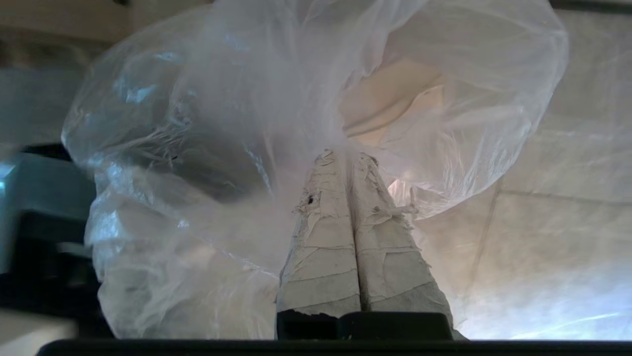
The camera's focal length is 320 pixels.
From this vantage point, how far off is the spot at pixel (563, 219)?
approximately 71.8 cm

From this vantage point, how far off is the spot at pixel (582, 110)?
approximately 64.1 cm

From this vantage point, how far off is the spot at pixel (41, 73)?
approximately 69.1 cm

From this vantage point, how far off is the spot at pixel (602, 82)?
approximately 62.3 cm

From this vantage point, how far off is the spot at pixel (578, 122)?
approximately 64.9 cm

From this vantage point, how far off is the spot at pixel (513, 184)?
approximately 69.9 cm

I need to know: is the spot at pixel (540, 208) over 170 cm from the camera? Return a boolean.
false

